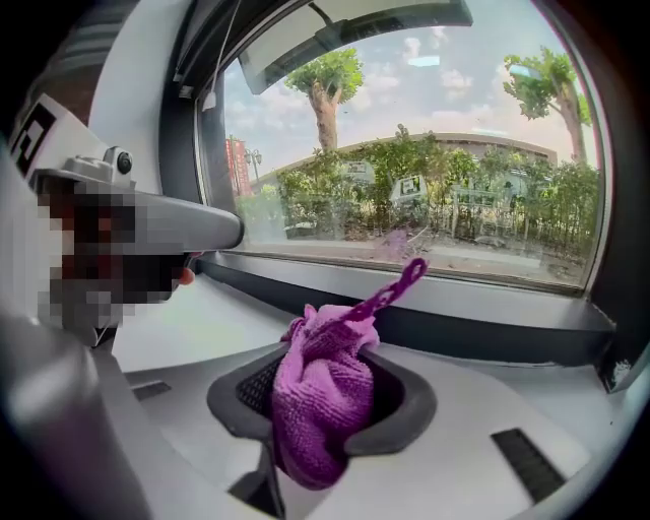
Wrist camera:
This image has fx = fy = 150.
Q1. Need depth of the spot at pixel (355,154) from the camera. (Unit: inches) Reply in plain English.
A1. In camera coordinates, the spot at pixel (355,154) has a depth of 7.1 inches.

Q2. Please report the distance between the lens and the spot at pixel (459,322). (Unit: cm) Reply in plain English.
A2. From the viewpoint of this photo, the spot at pixel (459,322) is 9.9 centimeters away.

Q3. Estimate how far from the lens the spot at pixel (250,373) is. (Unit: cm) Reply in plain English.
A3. The distance between the lens and the spot at pixel (250,373) is 6.0 centimeters.

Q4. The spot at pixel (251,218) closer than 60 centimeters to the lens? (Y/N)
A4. Y

